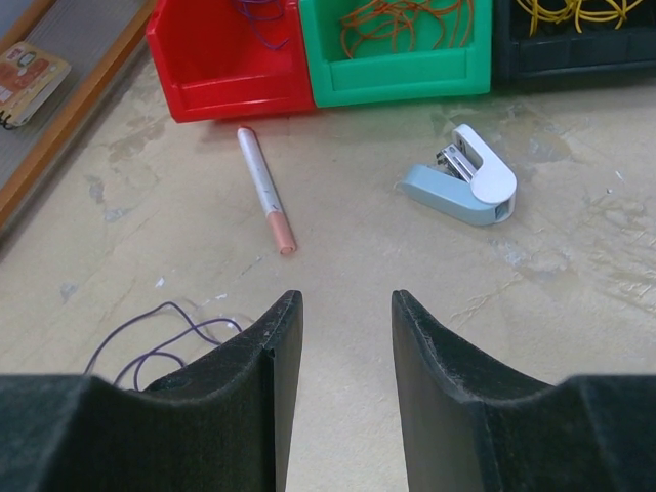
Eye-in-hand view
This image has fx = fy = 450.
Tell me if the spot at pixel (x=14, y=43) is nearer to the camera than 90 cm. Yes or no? Yes.
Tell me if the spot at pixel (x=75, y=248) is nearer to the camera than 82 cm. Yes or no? Yes.
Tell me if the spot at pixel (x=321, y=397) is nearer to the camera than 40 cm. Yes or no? Yes.
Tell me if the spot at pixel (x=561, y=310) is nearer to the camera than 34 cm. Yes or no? Yes.
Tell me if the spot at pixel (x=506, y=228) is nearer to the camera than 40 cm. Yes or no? Yes.
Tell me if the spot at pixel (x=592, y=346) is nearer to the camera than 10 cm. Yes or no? No.
